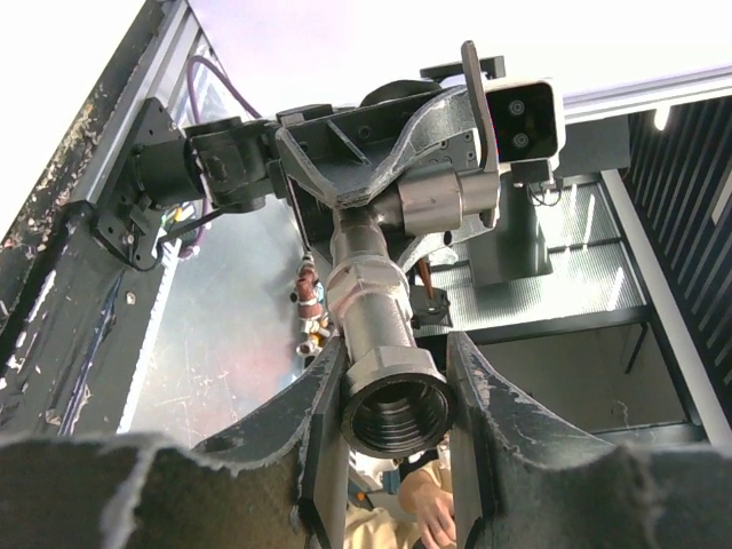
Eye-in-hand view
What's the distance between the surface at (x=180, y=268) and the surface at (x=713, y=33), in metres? 0.826m.
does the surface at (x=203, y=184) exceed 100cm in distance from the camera No.
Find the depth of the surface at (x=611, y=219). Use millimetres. 4355mm.
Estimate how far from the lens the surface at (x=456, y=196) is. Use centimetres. 19.9cm.
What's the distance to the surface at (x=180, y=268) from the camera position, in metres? 0.570m.
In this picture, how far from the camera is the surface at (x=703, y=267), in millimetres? 3394mm.
